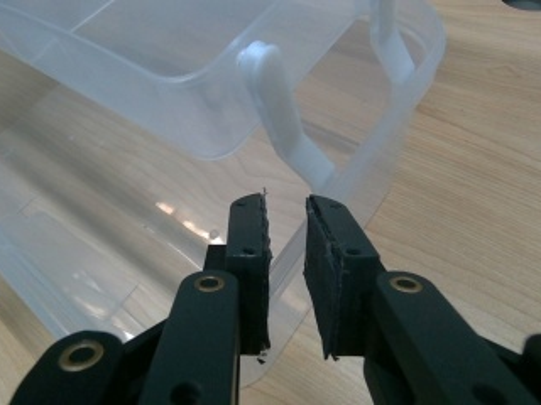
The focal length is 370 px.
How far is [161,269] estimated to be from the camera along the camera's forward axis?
0.736 feet

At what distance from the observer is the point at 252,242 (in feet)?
0.268

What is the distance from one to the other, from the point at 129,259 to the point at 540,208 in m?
0.246

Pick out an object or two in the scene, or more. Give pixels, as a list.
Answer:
- wall (293, 253)

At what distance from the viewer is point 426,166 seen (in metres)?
0.239

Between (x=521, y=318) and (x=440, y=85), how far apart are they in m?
0.167

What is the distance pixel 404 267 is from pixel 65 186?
0.800ft

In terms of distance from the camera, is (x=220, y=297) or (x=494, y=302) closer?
(x=220, y=297)

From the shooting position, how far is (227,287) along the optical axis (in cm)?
7.0

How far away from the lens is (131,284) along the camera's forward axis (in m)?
0.222

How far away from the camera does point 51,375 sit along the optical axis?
0.050 metres

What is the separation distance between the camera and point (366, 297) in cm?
7.6

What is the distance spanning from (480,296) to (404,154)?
0.097 meters

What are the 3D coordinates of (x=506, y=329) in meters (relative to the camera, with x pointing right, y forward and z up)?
(0.115, 0.184, -0.063)

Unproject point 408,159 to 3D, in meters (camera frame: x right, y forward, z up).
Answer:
(0.089, 0.243, 0.028)

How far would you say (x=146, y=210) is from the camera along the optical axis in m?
0.249

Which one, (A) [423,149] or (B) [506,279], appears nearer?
(B) [506,279]

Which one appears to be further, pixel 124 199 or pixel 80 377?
pixel 124 199
